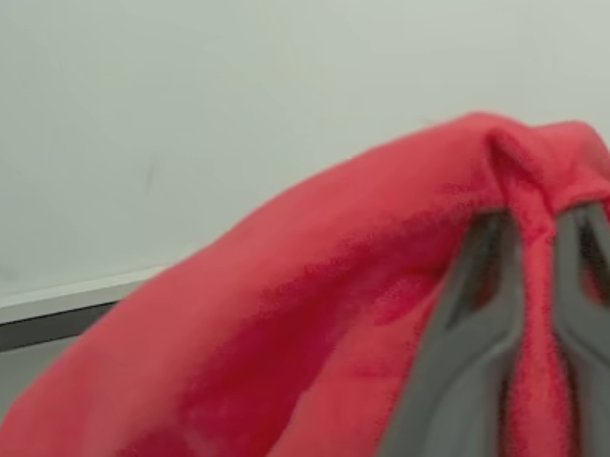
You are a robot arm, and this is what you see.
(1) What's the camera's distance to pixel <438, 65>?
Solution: About 74.5 centimeters from the camera.
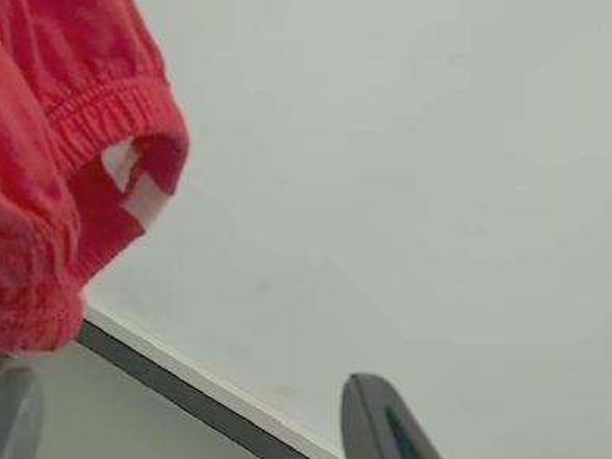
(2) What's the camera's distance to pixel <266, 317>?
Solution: About 87.8 centimeters from the camera.
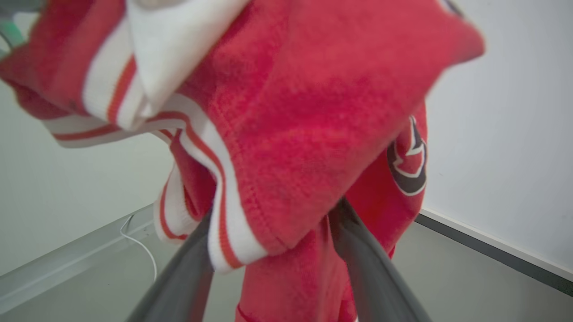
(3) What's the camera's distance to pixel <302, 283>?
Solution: About 9.0 centimeters from the camera.
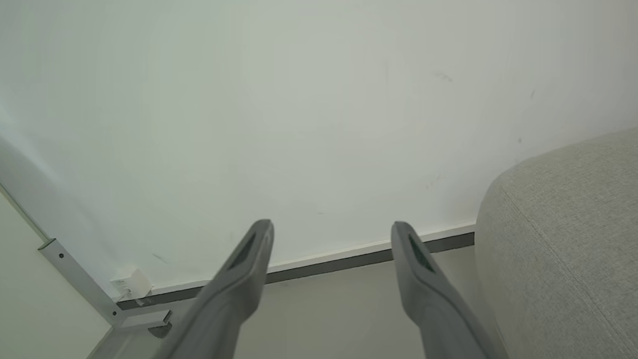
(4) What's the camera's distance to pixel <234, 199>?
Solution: About 80.8 centimeters from the camera.
